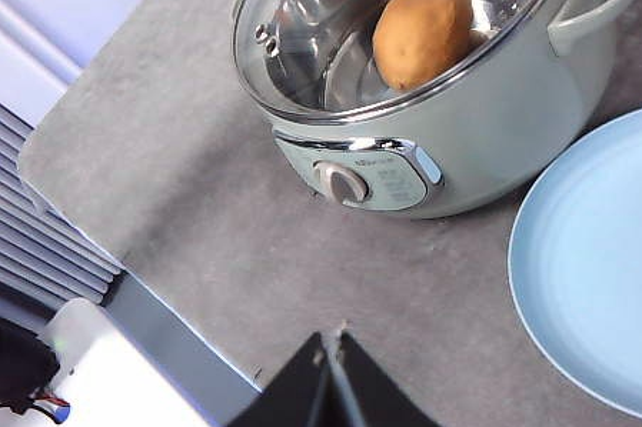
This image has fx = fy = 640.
Q1. Scanning the camera image from right to left, does the tan potato show up later than the gripper?
A1. no

Q2. From the camera's point of view, which way should the gripper move to reach the tan potato, left or right?
A2. right

